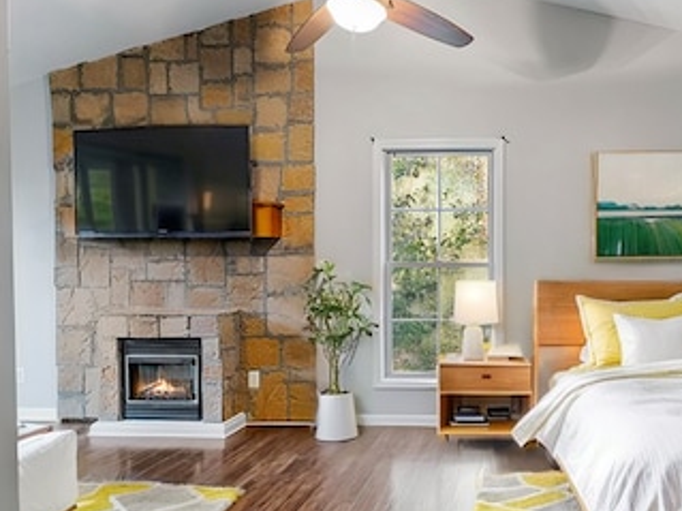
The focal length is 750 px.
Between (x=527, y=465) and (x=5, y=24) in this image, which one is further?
(x=527, y=465)

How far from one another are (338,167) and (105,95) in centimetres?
188

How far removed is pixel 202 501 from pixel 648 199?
11.5 feet

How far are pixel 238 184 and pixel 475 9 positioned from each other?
2120mm

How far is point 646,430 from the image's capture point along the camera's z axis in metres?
2.41

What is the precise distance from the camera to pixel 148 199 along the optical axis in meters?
5.75

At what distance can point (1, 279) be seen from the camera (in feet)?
2.96

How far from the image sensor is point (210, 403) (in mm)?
5381

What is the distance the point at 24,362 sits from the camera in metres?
6.23

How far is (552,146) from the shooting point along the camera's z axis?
5180 millimetres

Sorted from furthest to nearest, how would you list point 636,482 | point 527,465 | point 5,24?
point 527,465, point 636,482, point 5,24

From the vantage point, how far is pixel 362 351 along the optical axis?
5.44m

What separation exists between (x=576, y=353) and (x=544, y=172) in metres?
1.32

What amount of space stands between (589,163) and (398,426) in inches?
91.6

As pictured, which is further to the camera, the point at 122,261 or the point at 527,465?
the point at 122,261

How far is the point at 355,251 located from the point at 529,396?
164 centimetres

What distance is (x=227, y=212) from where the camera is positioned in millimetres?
5607

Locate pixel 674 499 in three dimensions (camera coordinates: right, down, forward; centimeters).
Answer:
(100, 73, 209)

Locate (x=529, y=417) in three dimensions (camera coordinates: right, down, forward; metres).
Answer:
(0.97, 0.84, 3.73)

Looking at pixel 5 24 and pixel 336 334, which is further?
pixel 336 334

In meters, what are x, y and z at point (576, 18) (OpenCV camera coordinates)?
(1.68, -1.69, 5.15)

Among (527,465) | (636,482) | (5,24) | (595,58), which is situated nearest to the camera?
(5,24)

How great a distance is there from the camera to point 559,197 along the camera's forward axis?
203 inches
